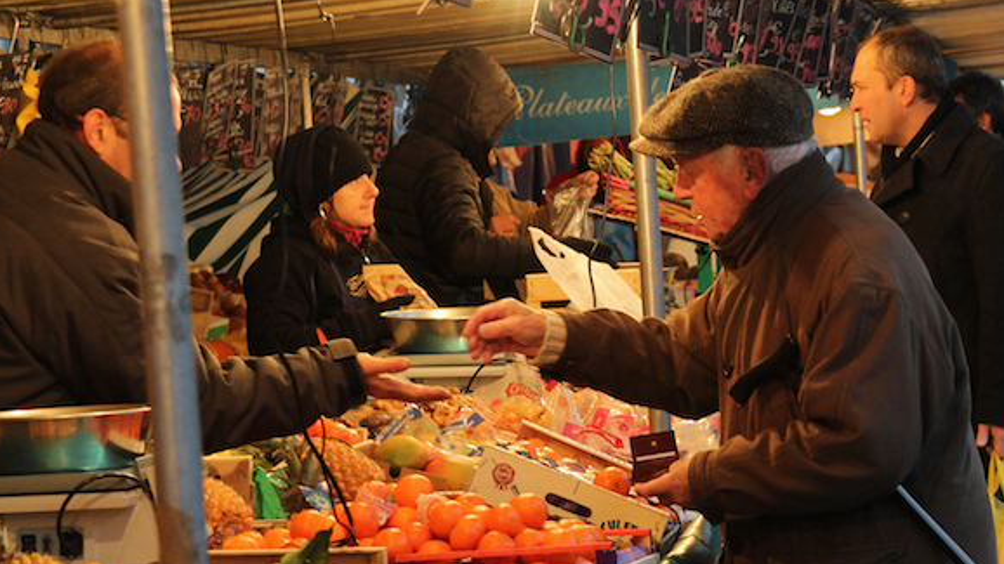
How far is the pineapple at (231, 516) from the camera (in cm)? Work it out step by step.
Edges: (217, 477), (217, 547)
Real span ≈ 17.8 cm
Span in the image = 547 - 477 = 70 px
Focal length ≈ 1840 px
Distance from the camera = focal length · real span / span in the image = 1840 · 17.8 / 70 = 467.9 cm
